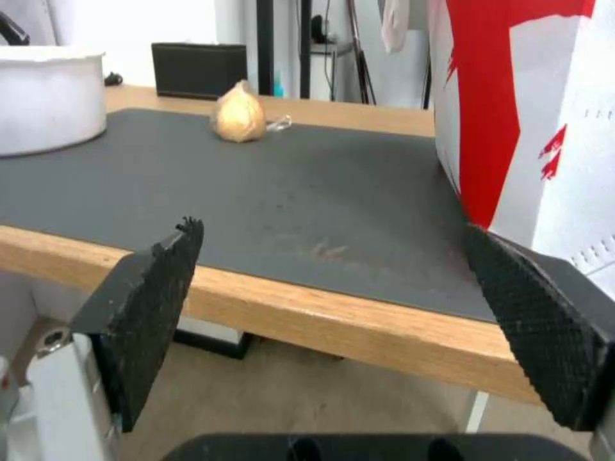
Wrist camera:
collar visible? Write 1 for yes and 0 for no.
0
In terms of distance to the camera, which is greater: point [279, 20] or point [229, 281]?
point [279, 20]
Need the closer of the bag at [532, 109] and point [177, 50] to the camera.
the bag at [532, 109]
